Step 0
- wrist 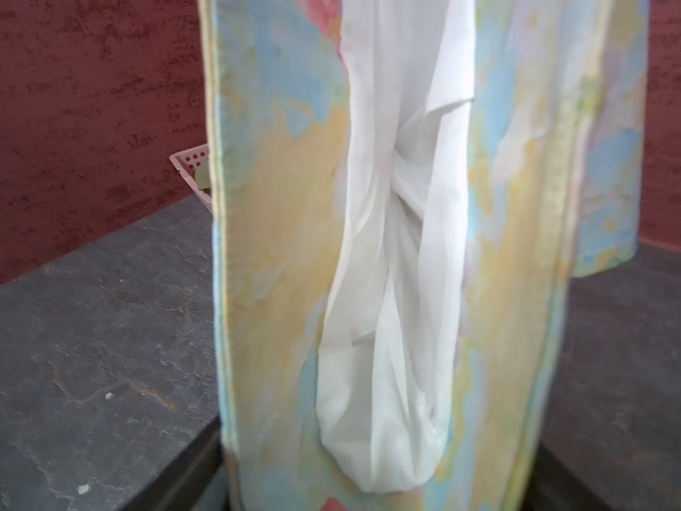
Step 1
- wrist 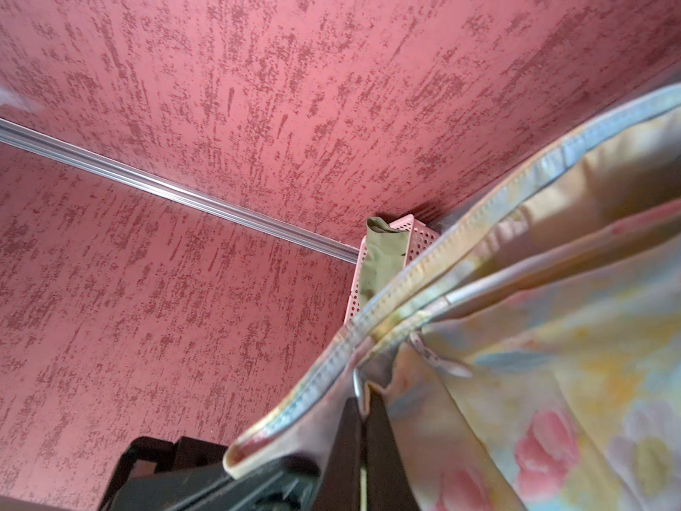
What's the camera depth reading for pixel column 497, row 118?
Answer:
42.0 centimeters
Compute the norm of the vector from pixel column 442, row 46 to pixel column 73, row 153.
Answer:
81.8 centimeters
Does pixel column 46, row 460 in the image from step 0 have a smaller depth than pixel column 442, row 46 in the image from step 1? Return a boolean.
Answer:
true
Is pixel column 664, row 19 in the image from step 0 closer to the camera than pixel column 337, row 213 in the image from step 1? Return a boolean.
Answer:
true
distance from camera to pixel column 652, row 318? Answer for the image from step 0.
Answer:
28.8 centimeters
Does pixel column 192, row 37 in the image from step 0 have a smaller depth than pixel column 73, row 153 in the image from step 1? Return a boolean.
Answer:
true
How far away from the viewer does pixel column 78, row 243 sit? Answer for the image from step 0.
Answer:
58.2 centimeters
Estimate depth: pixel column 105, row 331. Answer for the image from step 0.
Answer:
39.6 centimeters
